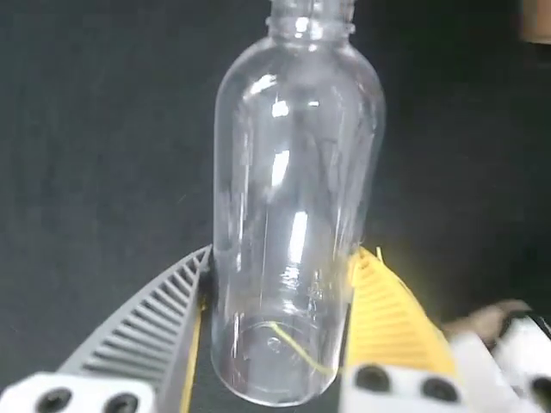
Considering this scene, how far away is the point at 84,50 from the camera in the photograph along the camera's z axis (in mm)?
185

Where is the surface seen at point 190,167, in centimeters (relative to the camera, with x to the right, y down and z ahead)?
(-3.8, -1.7, 20.0)

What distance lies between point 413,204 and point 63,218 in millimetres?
185

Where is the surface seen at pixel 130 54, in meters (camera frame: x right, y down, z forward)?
(-0.063, -0.069, 0.184)

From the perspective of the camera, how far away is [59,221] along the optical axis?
0.21m

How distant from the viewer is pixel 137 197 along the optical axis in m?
0.21

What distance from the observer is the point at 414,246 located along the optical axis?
207 millimetres

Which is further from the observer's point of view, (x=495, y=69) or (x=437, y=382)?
(x=495, y=69)

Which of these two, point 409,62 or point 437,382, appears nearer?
point 437,382

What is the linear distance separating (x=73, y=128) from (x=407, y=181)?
16.9 centimetres

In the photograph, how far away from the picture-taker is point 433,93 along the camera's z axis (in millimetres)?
183

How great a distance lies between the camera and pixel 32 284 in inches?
9.11

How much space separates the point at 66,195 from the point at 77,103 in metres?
0.05

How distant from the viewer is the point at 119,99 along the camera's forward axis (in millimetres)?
191

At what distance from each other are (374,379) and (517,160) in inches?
6.28

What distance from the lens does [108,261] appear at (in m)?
0.22
